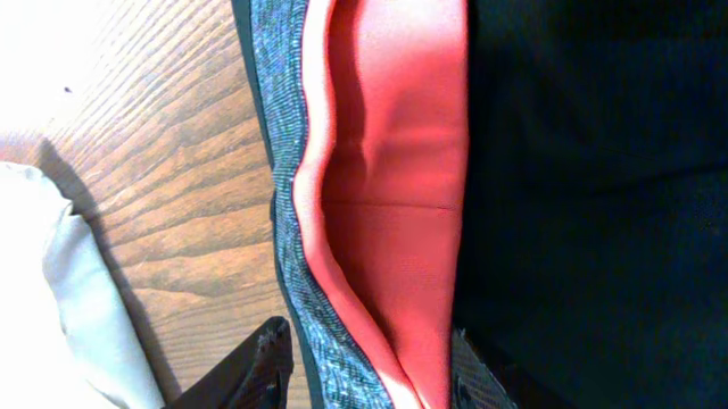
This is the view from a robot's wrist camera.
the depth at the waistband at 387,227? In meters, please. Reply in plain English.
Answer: The estimated depth of the waistband at 387,227 from the camera is 0.092 meters.
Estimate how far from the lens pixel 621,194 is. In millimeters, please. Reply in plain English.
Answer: Pixel 621,194 lies at roughly 85 millimeters from the camera.
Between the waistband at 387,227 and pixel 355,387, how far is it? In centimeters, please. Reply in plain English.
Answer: Measured point to point, pixel 355,387 and the waistband at 387,227 are 4.0 centimeters apart.
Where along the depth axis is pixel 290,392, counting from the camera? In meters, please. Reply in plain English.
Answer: Pixel 290,392 sits 0.145 meters from the camera.
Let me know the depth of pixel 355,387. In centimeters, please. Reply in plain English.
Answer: The camera is separated from pixel 355,387 by 9.0 centimeters.
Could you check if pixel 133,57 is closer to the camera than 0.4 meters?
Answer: Yes
